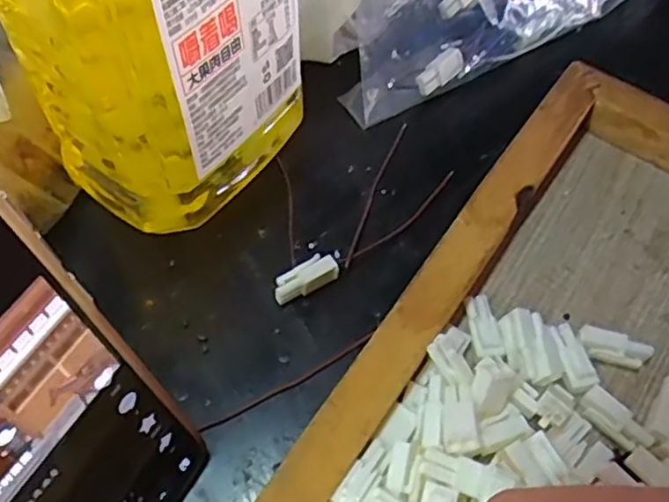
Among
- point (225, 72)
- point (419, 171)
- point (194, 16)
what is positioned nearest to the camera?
point (194, 16)

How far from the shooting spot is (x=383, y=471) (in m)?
0.211

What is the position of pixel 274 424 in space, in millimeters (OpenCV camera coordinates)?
(-21, 61, 236)

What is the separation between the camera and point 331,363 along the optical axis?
248 millimetres

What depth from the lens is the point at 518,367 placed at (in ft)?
0.778

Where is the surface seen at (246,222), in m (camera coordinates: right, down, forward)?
(-0.036, -0.012, 0.278)

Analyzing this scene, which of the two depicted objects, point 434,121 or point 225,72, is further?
point 434,121

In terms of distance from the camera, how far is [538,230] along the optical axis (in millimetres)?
281

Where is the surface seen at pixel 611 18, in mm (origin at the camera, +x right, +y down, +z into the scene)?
(154, -129, 376)

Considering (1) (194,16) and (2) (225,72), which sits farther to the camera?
(2) (225,72)

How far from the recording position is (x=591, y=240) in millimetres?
279

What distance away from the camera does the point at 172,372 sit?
24.7 cm

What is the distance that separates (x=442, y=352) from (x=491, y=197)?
0.070 meters

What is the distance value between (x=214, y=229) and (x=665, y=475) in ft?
0.611

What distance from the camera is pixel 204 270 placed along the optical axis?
26.6cm

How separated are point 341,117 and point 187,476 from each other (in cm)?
17.1

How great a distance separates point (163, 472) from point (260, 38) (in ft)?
0.477

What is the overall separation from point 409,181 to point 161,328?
12.1cm

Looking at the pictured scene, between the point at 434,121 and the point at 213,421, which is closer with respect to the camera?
the point at 213,421

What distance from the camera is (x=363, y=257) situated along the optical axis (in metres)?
0.273

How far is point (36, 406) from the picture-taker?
0.152m

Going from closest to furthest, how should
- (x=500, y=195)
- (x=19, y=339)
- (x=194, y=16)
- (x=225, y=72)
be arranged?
(x=19, y=339) → (x=194, y=16) → (x=225, y=72) → (x=500, y=195)

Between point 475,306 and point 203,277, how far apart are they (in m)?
0.106
